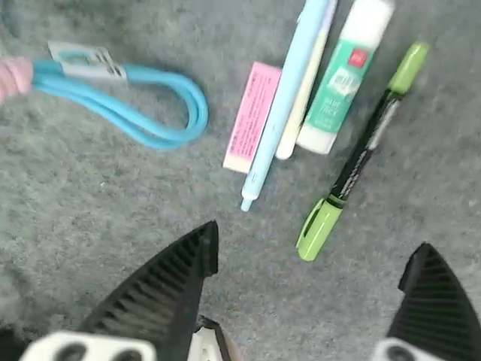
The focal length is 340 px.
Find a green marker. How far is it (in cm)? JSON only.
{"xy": [360, 151], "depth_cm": 19.8}
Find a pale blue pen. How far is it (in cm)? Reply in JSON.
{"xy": [285, 98], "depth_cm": 18.3}
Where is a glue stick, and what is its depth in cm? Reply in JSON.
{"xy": [346, 74], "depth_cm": 17.7}
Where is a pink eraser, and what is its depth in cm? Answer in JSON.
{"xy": [251, 116], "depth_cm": 18.5}
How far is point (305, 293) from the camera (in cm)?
24.0
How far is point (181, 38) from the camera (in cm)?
18.5
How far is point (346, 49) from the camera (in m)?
0.17
